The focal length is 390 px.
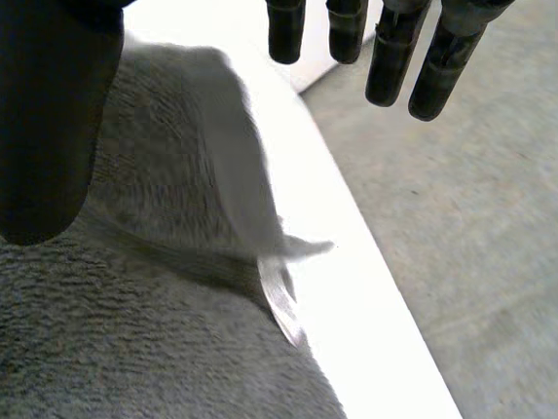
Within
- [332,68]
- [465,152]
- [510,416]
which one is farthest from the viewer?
[332,68]

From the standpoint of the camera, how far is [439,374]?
540mm

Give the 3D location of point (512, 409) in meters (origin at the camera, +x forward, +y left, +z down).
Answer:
(0.497, -0.296, 0.254)

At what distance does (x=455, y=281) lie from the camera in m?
0.579

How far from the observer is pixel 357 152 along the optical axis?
75.0cm

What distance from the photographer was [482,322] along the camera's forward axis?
54.4 cm

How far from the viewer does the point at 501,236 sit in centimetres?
56.3

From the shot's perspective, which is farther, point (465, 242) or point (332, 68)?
point (332, 68)

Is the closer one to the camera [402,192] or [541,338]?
[541,338]

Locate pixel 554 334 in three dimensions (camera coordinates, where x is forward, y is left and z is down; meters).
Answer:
(0.494, -0.349, 0.158)

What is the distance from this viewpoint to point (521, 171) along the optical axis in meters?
0.571

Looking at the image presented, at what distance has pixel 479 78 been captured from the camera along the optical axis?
2.137ft

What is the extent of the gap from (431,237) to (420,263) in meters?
0.046

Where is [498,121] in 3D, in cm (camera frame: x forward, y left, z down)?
(61.3, -35.1, -14.1)

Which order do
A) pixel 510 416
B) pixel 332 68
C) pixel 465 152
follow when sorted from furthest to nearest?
pixel 332 68 > pixel 465 152 > pixel 510 416

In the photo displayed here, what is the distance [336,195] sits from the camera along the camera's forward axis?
622mm

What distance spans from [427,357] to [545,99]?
0.424m

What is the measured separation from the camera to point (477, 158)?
61.5 cm

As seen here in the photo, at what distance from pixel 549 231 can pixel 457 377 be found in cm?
23.8

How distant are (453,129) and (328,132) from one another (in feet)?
0.817

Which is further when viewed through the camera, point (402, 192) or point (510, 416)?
point (402, 192)

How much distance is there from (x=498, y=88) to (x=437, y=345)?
1.389ft

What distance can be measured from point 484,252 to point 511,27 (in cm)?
39.3
